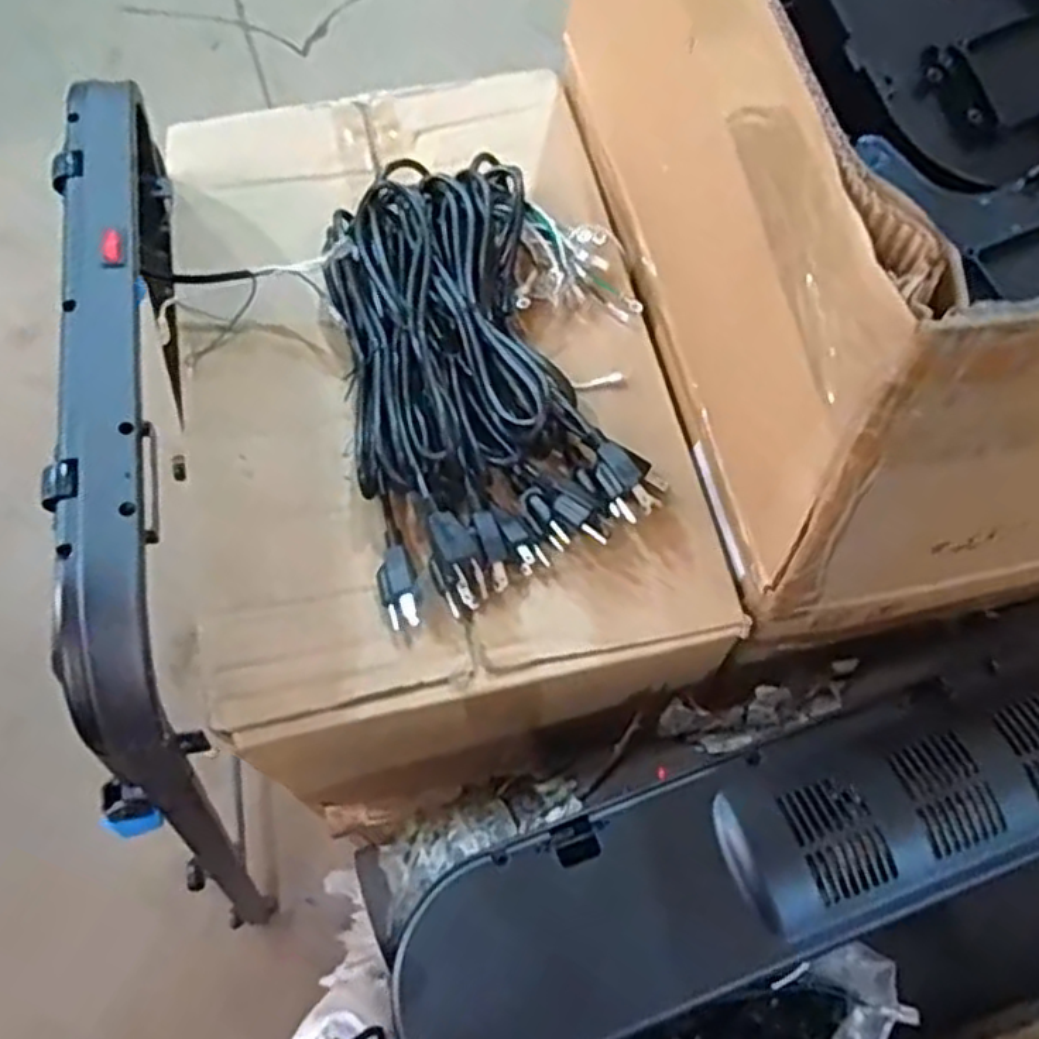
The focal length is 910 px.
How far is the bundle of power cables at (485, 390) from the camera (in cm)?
64.7
